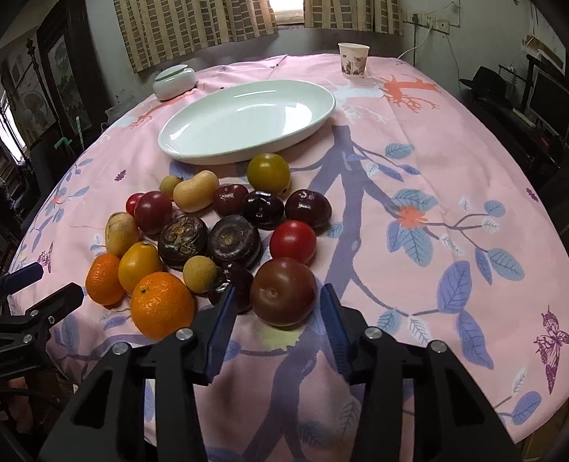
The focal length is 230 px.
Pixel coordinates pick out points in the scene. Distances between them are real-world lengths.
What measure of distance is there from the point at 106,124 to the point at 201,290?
1.649 m

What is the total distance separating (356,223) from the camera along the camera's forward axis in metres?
0.177

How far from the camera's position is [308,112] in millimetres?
300

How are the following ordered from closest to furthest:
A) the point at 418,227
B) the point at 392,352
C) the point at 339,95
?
the point at 392,352
the point at 418,227
the point at 339,95

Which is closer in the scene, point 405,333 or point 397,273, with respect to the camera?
point 405,333

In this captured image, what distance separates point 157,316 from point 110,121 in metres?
1.336

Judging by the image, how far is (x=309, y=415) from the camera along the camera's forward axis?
0.288 feet

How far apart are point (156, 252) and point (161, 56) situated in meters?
1.392

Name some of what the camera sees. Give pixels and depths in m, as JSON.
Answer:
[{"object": "empty pale green oval plate", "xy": [245, 120], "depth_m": 0.311}, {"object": "lidded pale green jar", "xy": [174, 81], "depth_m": 0.487}, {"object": "dark brown-red tomato", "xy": [283, 291], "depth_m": 0.117}, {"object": "paper cup", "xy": [353, 59], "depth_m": 0.383}]

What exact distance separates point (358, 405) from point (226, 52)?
1434 mm

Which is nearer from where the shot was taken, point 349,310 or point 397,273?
point 349,310

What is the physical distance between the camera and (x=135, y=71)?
93.1cm

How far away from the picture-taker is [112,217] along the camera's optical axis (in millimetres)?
167

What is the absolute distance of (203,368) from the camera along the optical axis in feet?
0.207

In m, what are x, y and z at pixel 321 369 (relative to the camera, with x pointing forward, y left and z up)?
(0.107, -0.020, -0.076)

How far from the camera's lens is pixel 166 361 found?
0.058 metres

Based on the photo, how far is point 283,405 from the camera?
0.093m

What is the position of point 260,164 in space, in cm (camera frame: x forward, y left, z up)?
(19.1, 2.1, 5.8)
